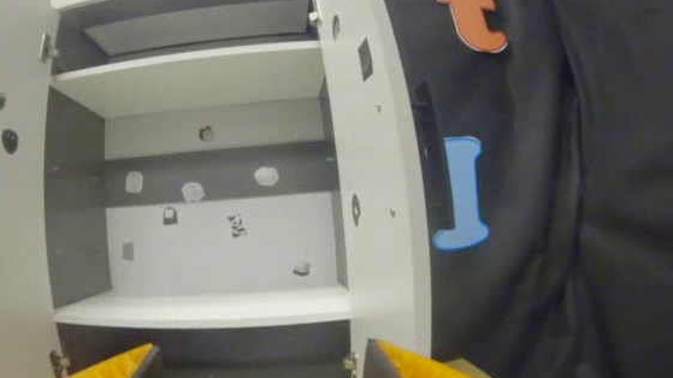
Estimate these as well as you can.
| the surface at (558,249) depth estimate | 94.4 centimetres |
| the surface at (231,293) depth estimate | 80.4 centimetres |
| the surface at (196,102) depth estimate | 76.8 centimetres |
